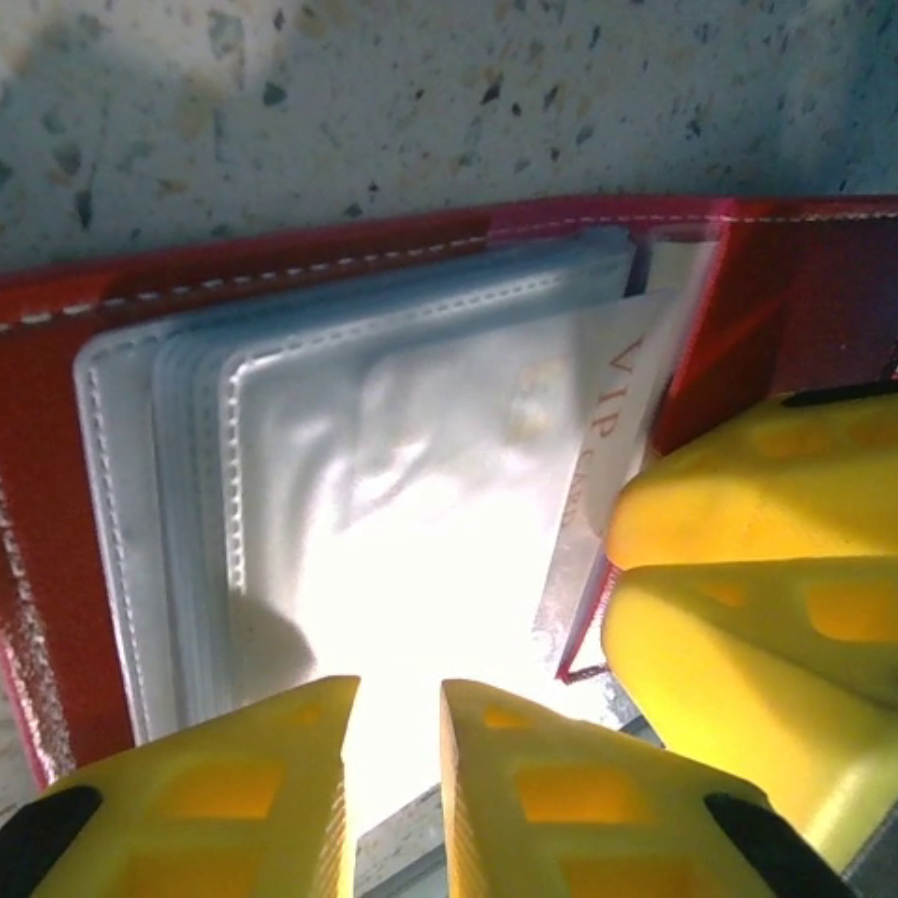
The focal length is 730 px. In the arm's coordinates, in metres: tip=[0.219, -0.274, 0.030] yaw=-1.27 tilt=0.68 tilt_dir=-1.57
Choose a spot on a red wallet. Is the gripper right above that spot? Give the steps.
Red wallet: at (822, 289)
Going straight down, the gripper lands at: (380, 692)
Error right in the picture ~ 0.089 m
Error up in the picture ~ 0.032 m
Picture right, in the arm's axes = (cos(yaw), sin(yaw)) = (cos(-1.27), sin(-1.27)) = (0.296, -0.955)
Picture up, in the arm's axes = (-sin(yaw), cos(yaw)) = (0.955, 0.296)
Move = error right * picture right + error up * picture up = 0.089 * (0.296, -0.955) + 0.032 * (0.955, 0.296) = (0.057, -0.076) m
New position = tip + move = (0.219, -0.274) + (0.057, -0.076) = (0.276, -0.350) m
Distance to move = sqrt(0.057**2 + (-0.076)**2) = 0.095 m
Lined up (within 0.02 m)? 0.095 >= 0.02, so no
